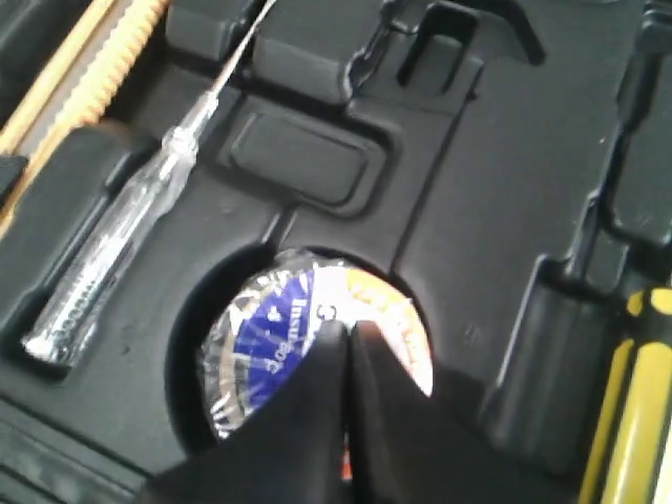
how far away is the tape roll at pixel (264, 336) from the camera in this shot 4.6 inches or so.
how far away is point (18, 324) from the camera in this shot 5.1 inches or so.
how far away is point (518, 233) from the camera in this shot 5.3 inches or so.
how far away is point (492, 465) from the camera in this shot 2.5 inches or so.
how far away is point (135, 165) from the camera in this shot 5.9 inches or so.
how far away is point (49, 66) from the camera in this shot 6.6 inches or so.
